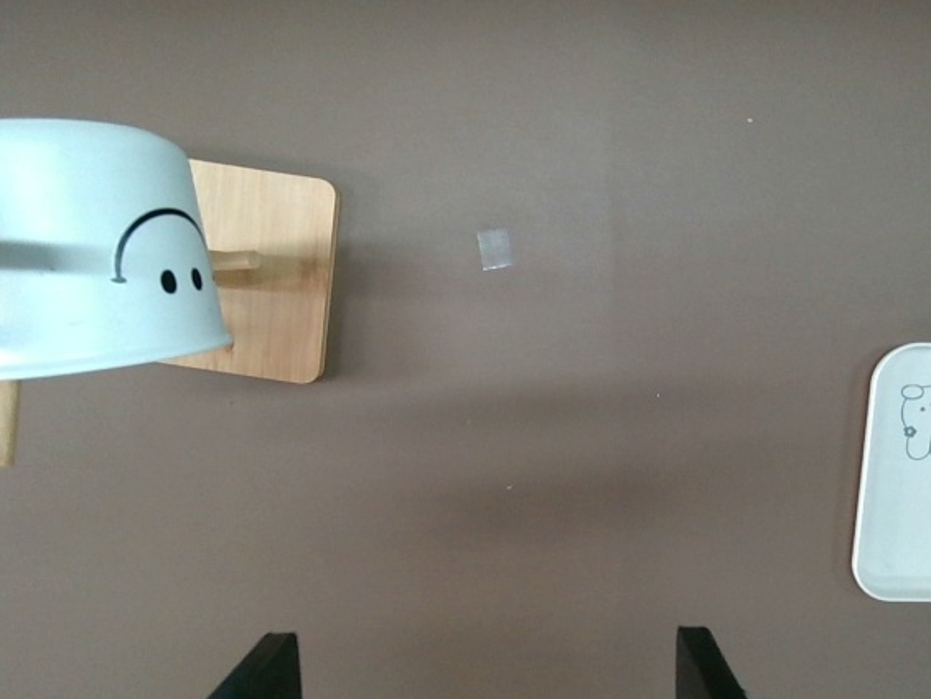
Q1. Using column numbers that increase to the right, is the column of the small pale scrap near (496, 248) the smaller number compared with the cup near (91, 248)?
A1. No.

Q2. If the arms must not cross, with one working from the image's left and the other from its right, which object goes to the left arm, the cup near (91, 248) or the small pale scrap near (496, 248)?
A2. The cup.

Q3. Imagine walking toward the camera from a point far beyond both objects along its line of sight. Which would you reach first, the cup near (91, 248) or the small pale scrap near (496, 248)?
A3. The small pale scrap.

Q4. If a depth image from this camera shows near things brighter, would the small pale scrap near (496, 248) appear darker than the cup near (91, 248)?
A4. Yes.

